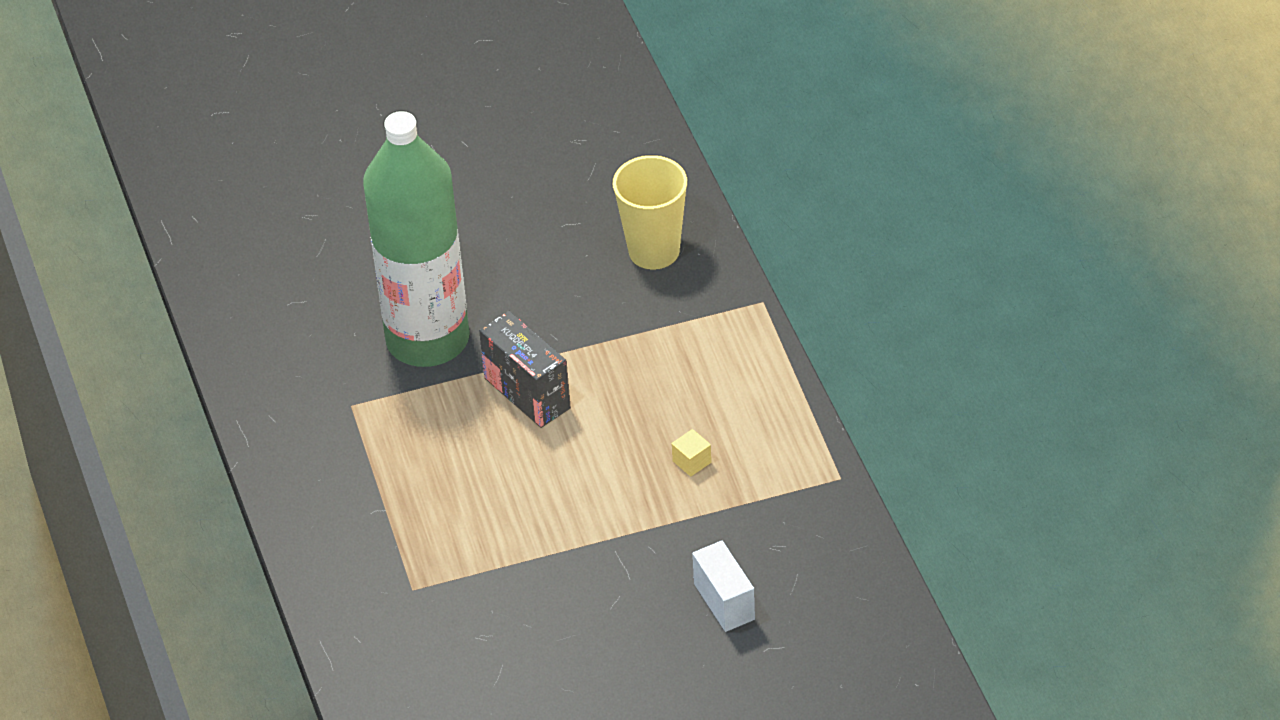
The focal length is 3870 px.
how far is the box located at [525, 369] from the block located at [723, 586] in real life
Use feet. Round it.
1
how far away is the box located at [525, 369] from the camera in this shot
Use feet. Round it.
13
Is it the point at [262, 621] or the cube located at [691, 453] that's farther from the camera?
point at [262, 621]
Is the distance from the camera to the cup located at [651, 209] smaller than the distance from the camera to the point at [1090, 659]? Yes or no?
yes
